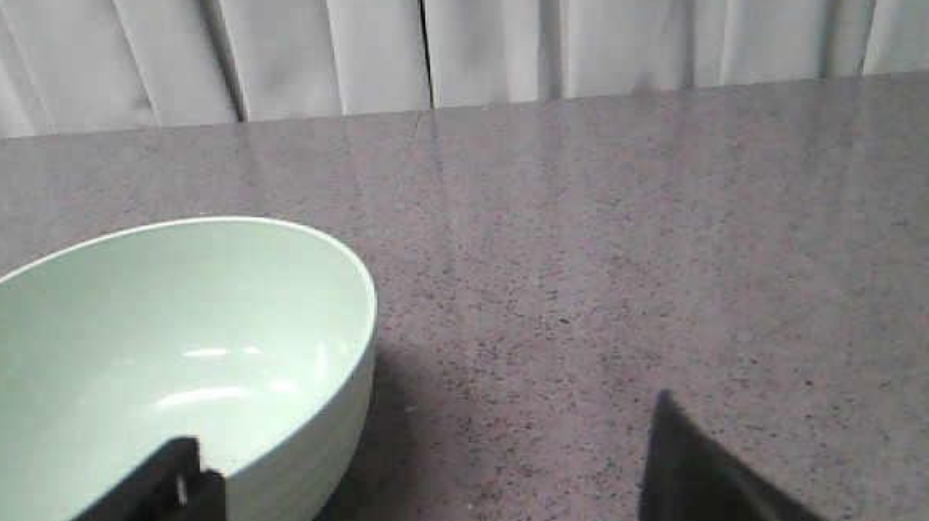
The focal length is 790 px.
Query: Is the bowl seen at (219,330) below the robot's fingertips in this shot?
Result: no
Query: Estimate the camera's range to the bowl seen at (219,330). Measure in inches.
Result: 16.1
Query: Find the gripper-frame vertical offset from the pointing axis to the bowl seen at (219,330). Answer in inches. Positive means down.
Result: 4.0
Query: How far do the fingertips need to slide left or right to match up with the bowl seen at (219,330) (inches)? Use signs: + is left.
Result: 4.1
